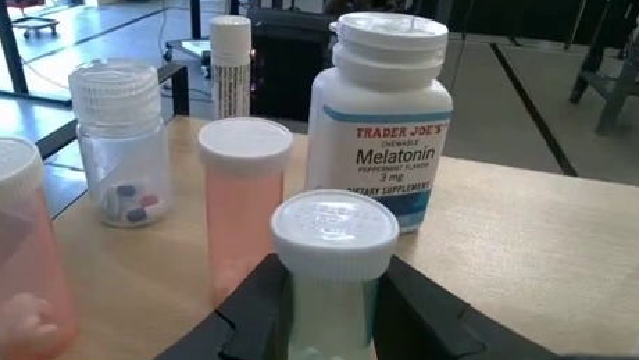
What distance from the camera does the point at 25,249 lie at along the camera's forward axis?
4.39 inches

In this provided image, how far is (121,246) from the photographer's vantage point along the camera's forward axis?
171 millimetres

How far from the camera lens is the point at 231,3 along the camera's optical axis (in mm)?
3053

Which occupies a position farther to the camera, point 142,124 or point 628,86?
point 628,86

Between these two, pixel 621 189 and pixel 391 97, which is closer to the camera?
pixel 391 97

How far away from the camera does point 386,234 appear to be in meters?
0.092

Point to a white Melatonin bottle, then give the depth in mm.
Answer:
[381, 118], 159 mm

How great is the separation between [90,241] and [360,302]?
0.408 ft

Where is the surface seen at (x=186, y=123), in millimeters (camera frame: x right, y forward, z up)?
(-82, 274, 35)

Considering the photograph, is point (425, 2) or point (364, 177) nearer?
point (364, 177)

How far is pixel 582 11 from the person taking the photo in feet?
12.307

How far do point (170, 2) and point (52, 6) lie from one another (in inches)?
47.21

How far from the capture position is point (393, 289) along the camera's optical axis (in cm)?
8.5

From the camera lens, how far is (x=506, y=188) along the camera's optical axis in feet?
0.789

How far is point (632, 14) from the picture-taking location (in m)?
3.263

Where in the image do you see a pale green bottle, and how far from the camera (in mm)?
(329,318), 98 mm

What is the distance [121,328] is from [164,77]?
0.512ft

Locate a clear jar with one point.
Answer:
(120, 138)

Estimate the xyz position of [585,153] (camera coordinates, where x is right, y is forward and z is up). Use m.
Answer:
(1.507, 2.664, 0.148)

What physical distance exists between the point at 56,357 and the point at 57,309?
0.015 metres
